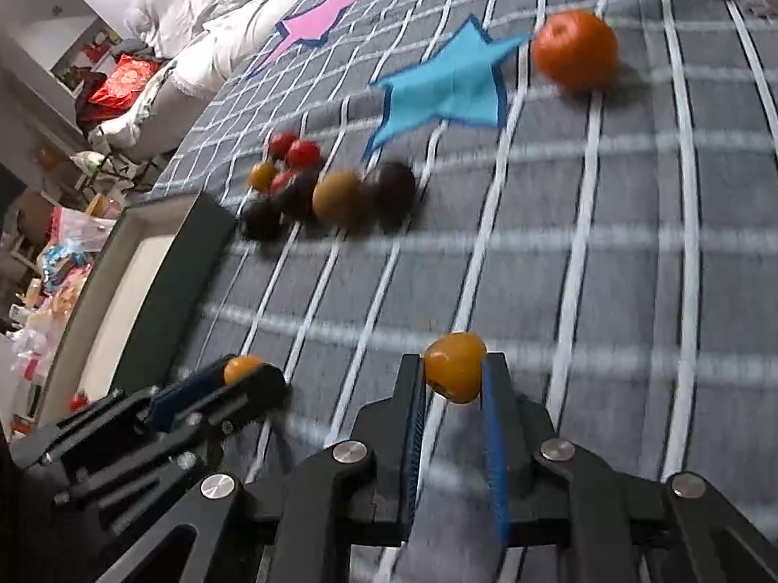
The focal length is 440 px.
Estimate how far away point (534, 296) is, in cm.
14.4
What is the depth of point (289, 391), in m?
0.17
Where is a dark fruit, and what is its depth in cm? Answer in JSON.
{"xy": [391, 190], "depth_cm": 18.2}
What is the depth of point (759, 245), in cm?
11.3
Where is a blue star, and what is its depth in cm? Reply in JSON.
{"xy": [458, 85], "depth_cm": 22.0}
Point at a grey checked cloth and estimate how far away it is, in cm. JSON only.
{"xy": [748, 266], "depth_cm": 11.2}
